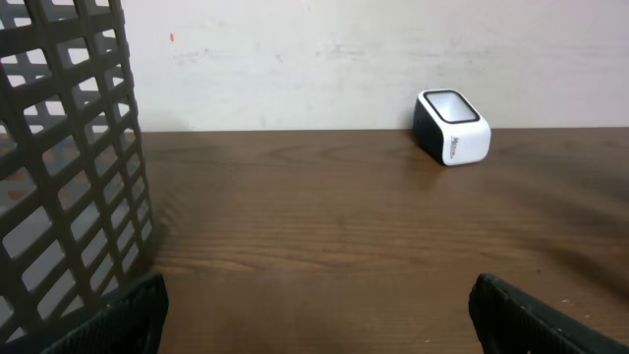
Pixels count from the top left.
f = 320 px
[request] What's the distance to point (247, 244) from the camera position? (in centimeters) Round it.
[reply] 36 cm
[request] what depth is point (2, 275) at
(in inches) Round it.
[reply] 6 in
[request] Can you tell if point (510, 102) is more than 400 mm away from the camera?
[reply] yes
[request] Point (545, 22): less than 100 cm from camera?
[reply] yes
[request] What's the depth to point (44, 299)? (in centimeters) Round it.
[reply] 19 cm
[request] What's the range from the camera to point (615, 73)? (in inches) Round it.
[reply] 24 in
